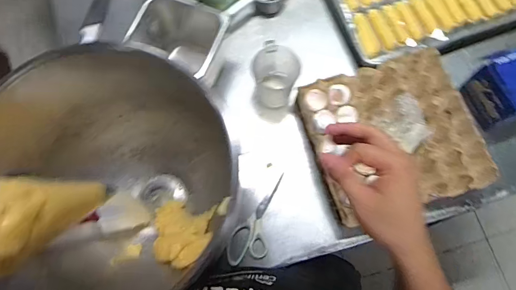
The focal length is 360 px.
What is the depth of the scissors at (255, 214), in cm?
71.0
